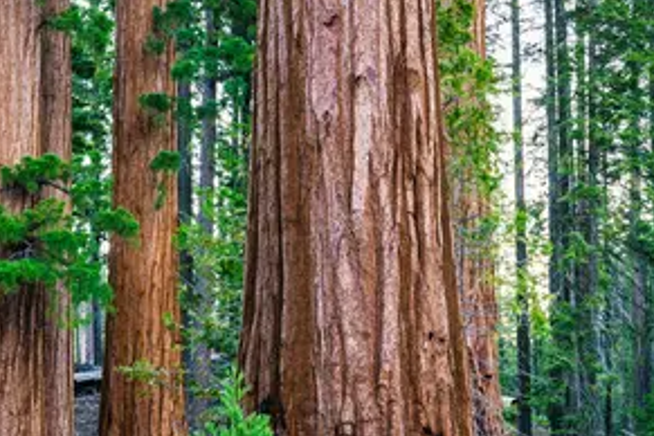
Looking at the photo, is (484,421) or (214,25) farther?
(214,25)

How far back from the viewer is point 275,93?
19.9ft

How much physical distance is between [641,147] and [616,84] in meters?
2.09

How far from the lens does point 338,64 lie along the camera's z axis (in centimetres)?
586

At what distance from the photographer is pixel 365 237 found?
18.4 ft

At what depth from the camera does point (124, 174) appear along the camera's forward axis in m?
12.0

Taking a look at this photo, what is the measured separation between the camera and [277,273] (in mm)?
5770

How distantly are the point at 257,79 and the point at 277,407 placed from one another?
2.15 meters

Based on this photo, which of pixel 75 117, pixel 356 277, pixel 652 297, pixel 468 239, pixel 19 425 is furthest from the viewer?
pixel 652 297

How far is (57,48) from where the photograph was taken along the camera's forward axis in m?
11.4

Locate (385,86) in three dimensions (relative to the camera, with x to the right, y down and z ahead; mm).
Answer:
(332, -770, 5894)

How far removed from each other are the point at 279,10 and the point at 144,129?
6.26 metres

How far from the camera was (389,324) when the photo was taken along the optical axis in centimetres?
551

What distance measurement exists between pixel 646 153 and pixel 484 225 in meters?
13.1

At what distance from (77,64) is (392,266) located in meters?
9.85

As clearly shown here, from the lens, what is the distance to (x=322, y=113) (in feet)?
19.0

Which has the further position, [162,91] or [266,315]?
[162,91]

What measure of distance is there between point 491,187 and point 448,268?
4.97 metres

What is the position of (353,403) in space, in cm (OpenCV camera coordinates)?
(15, 102, 534)

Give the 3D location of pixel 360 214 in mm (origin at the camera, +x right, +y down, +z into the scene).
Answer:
(185, -16, 5633)

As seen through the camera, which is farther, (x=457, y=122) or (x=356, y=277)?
(x=457, y=122)

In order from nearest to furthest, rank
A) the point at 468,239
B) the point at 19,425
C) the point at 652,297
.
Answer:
1. the point at 19,425
2. the point at 468,239
3. the point at 652,297

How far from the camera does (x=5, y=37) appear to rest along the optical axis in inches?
413
